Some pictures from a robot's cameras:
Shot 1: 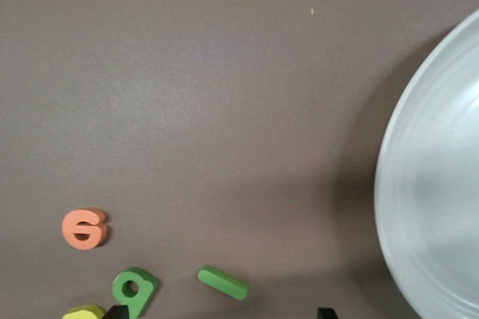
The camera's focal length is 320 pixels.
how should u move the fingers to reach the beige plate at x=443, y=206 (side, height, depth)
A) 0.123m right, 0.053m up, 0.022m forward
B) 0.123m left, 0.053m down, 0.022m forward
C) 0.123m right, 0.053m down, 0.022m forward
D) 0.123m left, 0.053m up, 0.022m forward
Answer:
A)
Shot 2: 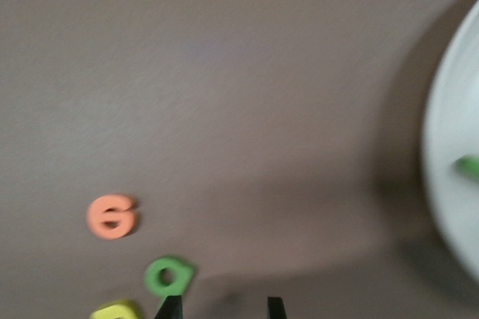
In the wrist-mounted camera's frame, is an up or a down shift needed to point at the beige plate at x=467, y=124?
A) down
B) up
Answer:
B)
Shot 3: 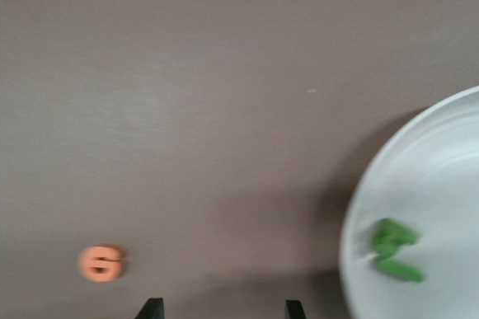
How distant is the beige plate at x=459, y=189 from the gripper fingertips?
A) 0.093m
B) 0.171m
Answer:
B)
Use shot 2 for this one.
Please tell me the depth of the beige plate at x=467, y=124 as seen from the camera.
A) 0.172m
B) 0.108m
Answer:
A)
